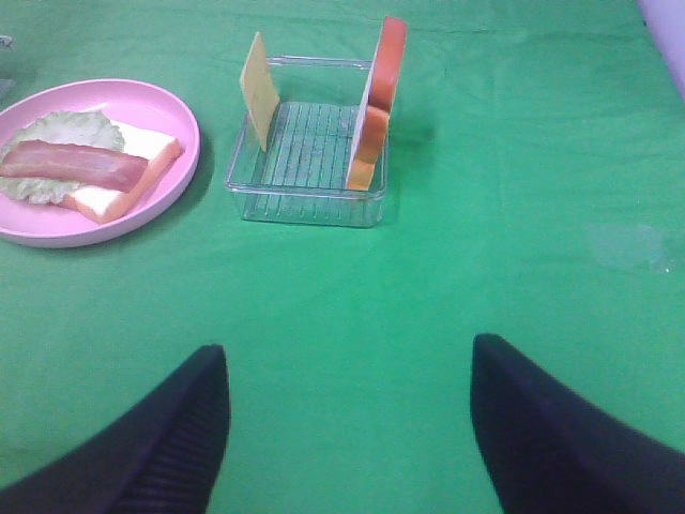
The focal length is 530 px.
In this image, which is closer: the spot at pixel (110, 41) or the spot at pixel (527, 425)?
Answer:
the spot at pixel (527, 425)
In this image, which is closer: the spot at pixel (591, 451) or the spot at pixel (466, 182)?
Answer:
the spot at pixel (591, 451)
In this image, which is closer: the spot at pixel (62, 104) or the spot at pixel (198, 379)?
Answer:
the spot at pixel (198, 379)
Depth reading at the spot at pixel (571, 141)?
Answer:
53.4 centimetres
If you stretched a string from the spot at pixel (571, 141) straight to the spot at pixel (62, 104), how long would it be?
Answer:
51.0 centimetres
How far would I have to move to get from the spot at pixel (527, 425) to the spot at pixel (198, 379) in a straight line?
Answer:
5.8 centimetres
